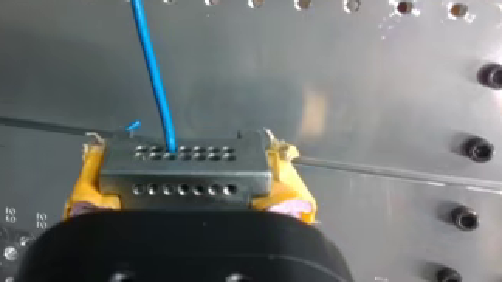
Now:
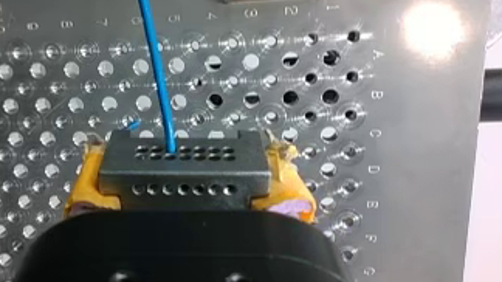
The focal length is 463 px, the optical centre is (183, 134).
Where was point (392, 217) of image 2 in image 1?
out of view
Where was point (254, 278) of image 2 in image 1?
on the gripper
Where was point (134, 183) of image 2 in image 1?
moved
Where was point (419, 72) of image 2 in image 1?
out of view
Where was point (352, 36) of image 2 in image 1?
out of view
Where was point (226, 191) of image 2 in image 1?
moved
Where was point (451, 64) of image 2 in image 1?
out of view
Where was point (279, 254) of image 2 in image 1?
on the gripper
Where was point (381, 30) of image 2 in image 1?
out of view
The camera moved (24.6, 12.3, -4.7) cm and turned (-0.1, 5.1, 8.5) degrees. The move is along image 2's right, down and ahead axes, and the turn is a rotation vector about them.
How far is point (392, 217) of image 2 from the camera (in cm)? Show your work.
In image 1: out of view, so can't triangulate
Depth by eye: about 25.9 cm
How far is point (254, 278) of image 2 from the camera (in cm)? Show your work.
In image 1: it moves with the camera, so can't triangulate
Depth by eye: about 7.3 cm
